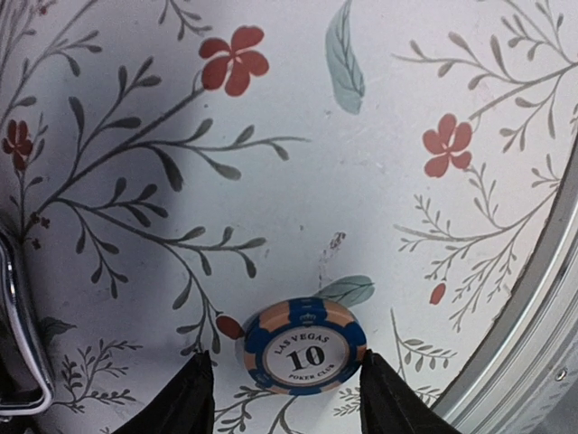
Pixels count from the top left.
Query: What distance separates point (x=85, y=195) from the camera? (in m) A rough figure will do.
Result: 0.08 metres
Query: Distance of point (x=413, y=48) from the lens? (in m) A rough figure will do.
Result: 0.07 metres
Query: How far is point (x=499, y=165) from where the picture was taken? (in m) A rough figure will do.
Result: 0.08 metres
